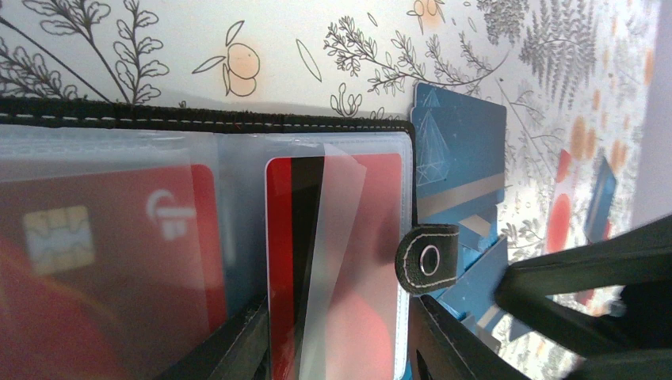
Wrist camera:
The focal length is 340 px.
Moving straight along its axis, the tool tip reaches the level of the blue card at (x=605, y=184) after 26.5 cm.
To line up with the blue card at (x=605, y=184), the gripper must shift right.
